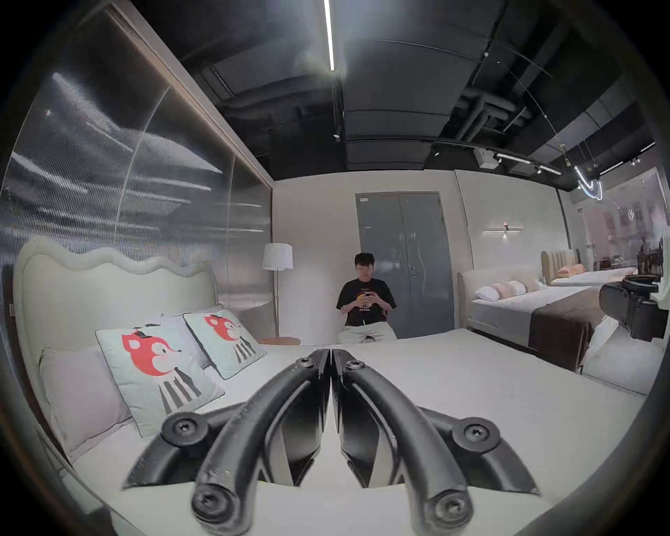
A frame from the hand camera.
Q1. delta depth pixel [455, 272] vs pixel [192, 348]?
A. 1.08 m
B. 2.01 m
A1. B

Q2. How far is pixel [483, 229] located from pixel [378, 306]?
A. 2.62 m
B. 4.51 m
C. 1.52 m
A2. A

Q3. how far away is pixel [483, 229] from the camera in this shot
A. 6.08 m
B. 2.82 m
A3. B

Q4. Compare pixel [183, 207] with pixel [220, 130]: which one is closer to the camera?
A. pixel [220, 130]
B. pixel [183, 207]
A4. B

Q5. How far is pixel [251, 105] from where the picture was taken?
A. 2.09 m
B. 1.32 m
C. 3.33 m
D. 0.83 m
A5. A

